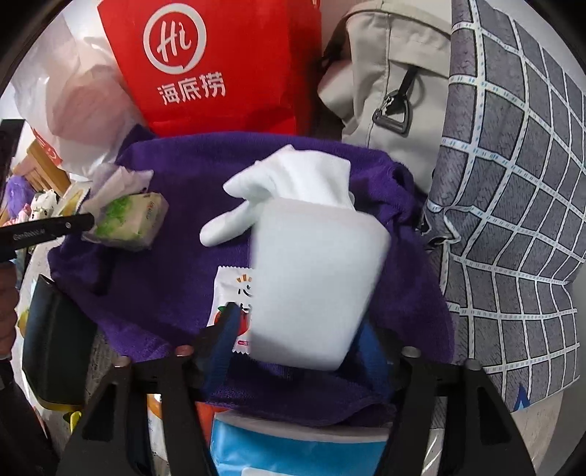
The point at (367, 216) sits 87 millimeters from the camera.
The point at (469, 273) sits 138 millimeters from the camera.
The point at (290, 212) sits 85 millimeters from the camera.
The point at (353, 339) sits 100 millimeters from the camera.
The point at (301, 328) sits 96 millimeters from the camera.
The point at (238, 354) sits 125 millimeters from the camera.
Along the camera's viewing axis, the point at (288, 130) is 205 millimeters out.
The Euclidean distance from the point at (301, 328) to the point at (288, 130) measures 190 millimeters.
